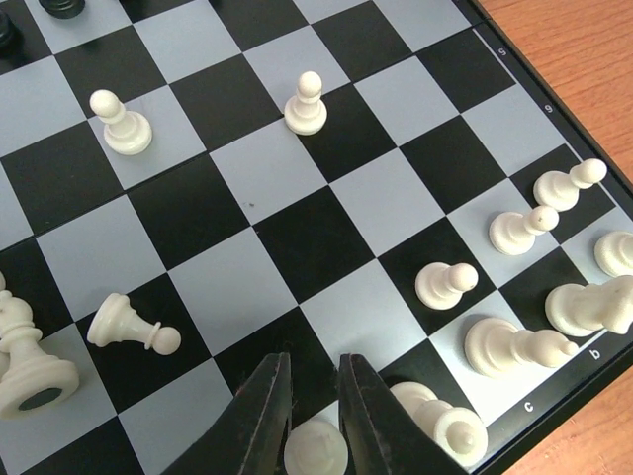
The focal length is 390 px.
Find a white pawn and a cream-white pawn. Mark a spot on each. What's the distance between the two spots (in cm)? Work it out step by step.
White pawn: at (129, 129), depth: about 12.8 cm
Cream-white pawn: at (304, 111), depth: about 13.6 cm
Gap across the image: about 5.9 cm
Depth gap = 13.6 - 12.8 = 0.8 cm
Straight-line distance = sqrt(gap across the image^2 + depth gap^2) = sqrt(5.9^2 + 0.8^2) = 6.0 cm
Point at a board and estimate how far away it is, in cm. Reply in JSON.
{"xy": [247, 235], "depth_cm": 13.2}
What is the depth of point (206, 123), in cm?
14.2
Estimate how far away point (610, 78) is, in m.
0.19
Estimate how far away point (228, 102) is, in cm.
14.5
